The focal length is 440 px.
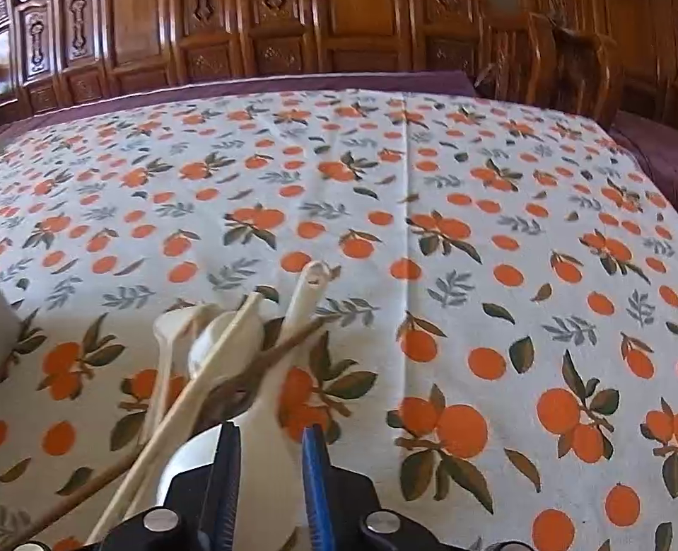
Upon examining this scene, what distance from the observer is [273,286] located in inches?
10.39

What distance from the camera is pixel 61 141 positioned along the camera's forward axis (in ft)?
1.852

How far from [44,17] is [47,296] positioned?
157.1 centimetres

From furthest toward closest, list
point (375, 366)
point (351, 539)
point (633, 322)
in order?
point (633, 322) → point (375, 366) → point (351, 539)

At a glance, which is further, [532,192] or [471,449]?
[532,192]

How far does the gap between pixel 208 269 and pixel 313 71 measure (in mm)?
1061

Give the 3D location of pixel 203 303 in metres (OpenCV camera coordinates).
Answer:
(-0.082, 0.016, 0.255)

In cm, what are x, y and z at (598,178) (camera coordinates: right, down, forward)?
(27.7, -10.9, 39.5)

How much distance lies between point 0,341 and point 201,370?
154mm

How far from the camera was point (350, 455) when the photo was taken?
17.7cm

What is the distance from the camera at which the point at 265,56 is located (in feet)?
3.799

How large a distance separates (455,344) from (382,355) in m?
0.041

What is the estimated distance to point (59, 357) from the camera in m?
0.220

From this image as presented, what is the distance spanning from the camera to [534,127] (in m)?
0.498

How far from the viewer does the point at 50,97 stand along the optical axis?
4.175ft

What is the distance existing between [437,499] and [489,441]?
38mm

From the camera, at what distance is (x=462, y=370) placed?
21.2cm

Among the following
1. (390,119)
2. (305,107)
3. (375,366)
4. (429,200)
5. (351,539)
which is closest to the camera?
(351,539)

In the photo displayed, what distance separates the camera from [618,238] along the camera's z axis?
31.0 cm

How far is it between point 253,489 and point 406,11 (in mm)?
1240

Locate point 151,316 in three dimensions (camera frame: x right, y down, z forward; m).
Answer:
(-0.113, 0.024, 0.247)

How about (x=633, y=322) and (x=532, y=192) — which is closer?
(x=633, y=322)

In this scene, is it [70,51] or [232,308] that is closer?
[232,308]
